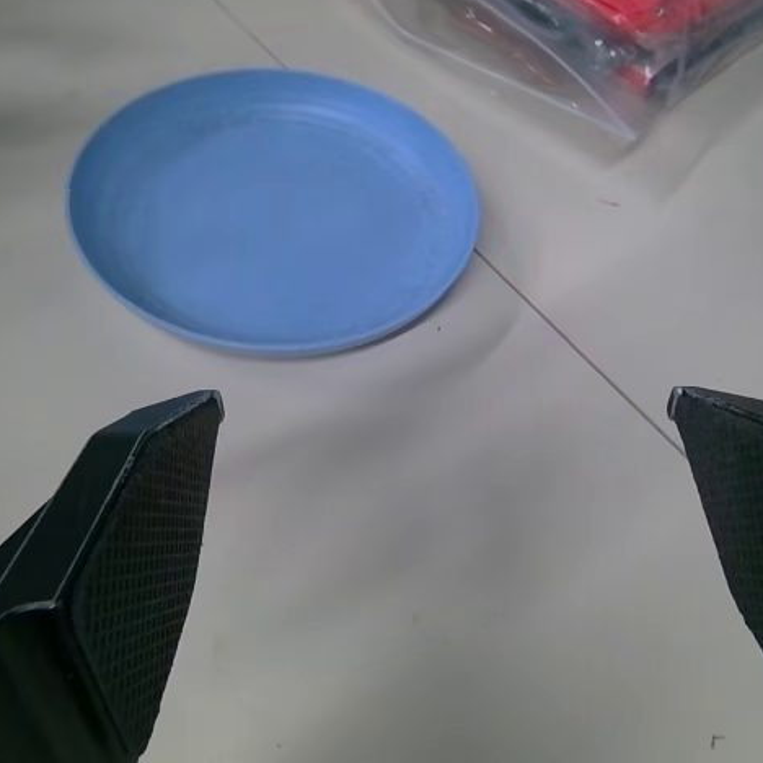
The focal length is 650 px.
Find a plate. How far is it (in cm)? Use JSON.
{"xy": [271, 212], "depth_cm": 34.1}
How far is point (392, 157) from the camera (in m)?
0.364
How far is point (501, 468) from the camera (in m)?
0.270
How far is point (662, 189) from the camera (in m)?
0.402
